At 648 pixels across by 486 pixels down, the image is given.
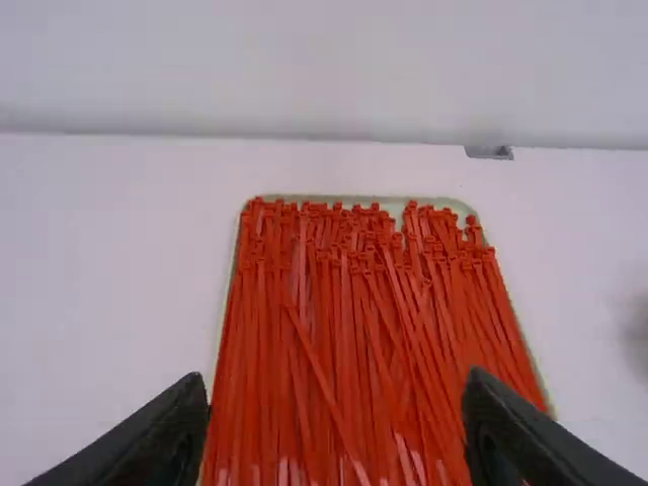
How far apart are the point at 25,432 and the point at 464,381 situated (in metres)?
0.322

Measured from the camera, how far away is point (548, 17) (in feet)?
1.501

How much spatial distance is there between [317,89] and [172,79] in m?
0.183

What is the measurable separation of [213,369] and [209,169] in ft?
0.860

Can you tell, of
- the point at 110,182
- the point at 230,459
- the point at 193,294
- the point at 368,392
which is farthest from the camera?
the point at 110,182

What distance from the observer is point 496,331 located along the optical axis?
346mm

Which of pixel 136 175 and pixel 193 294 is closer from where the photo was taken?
pixel 193 294

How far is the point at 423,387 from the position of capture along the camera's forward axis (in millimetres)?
308

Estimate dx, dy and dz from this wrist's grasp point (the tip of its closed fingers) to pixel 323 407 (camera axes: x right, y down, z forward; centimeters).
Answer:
(-0.7, 8.4, 19.6)

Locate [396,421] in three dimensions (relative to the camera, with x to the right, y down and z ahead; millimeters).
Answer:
(47, 128, 288)

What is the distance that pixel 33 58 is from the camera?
18.47 inches

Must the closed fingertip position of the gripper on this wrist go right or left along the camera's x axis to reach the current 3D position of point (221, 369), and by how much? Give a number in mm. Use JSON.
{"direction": "left", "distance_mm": 88}

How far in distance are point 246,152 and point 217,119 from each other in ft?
0.241

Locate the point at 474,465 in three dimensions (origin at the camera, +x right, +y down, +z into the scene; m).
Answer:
(0.031, 0.048, 0.086)

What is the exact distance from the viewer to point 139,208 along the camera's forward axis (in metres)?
0.430

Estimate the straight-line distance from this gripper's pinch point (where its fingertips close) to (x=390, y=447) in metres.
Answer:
0.214

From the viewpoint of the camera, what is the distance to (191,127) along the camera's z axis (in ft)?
1.781

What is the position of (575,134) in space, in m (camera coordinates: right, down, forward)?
(0.355, -0.165, 0.572)

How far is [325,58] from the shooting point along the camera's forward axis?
1.584 feet

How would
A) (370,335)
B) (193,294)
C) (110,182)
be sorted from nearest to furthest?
1. (370,335)
2. (193,294)
3. (110,182)

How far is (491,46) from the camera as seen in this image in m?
0.479

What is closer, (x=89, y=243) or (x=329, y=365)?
(x=329, y=365)

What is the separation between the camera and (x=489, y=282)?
37.6cm

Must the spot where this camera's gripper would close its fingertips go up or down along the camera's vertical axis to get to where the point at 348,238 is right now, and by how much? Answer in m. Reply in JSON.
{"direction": "up", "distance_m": 0.043}

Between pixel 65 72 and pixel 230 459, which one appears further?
pixel 65 72

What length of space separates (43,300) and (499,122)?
580 millimetres

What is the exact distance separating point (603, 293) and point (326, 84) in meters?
0.396
